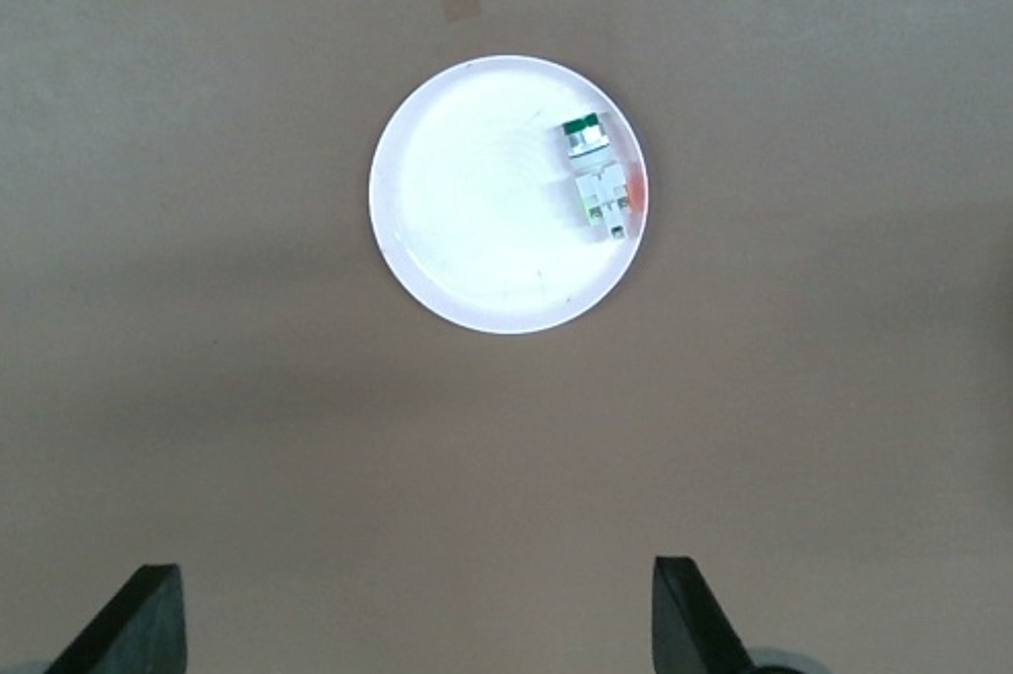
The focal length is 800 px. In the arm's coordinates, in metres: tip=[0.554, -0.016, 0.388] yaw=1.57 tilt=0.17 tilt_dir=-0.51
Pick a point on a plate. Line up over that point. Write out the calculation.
Plate: pixel (482, 228)
Going straight down, the gripper lands at: (505, 236)
Offset right in the image ≈ -0.015 m
Offset up in the image ≈ 0.006 m
Image right, in the arm's axes = (cos(yaw), sin(yaw)) = (cos(1.57), sin(1.57)) = (0.001, 1.000)
Image up, in the arm's axes = (-sin(yaw), cos(yaw)) = (-1.000, 0.001)
Move = offset right × image right + offset up × image up = -0.015 × (0.001, 1.000) + 0.006 × (-1.000, 0.001) = (-0.006, -0.015) m
Goal = tip + move = (0.554, -0.016) + (-0.006, -0.015) = (0.548, -0.031) m
Distance to move = √((-0.006)² + (-0.015)²) = 0.016 m
Lined up to begin with (within 0.02 m)? 0.016 < 0.02, so yes
